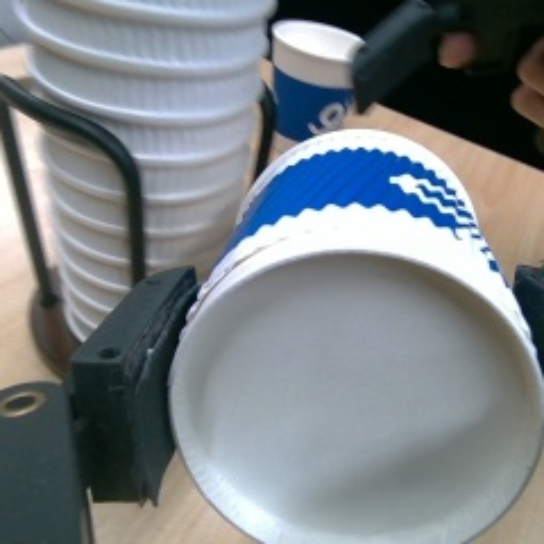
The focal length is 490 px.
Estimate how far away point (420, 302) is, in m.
0.068
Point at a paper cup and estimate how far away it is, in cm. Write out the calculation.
Pixel: (359, 391)
Opposite edges: (182, 336), (529, 336)
Span in pixels = 529 - 182 = 347 px
Physical span ~ 4.8 cm
Depth = focal length * physical span / span in pixels = 490 * 4.8 / 347 = 6.8 cm
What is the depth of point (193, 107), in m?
0.151
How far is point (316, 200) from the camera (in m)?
0.078
